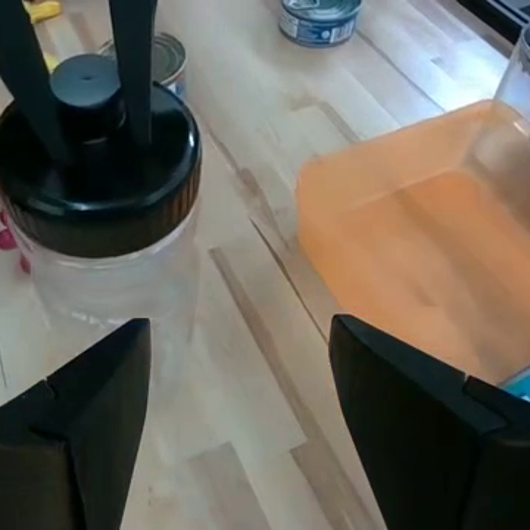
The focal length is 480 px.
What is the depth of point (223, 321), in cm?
34.0
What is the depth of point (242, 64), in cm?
49.6
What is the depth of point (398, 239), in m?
0.376
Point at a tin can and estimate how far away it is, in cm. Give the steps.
Position in the image: (317, 21)
Edge pixels: (280, 23), (355, 23)
Size in pixels = 355 - 280 = 75 px
Physical size ~ 7.8 cm
Distance from the camera = focal length * physical size / size in pixels = 480 * 7.8 / 75 = 49.9 cm
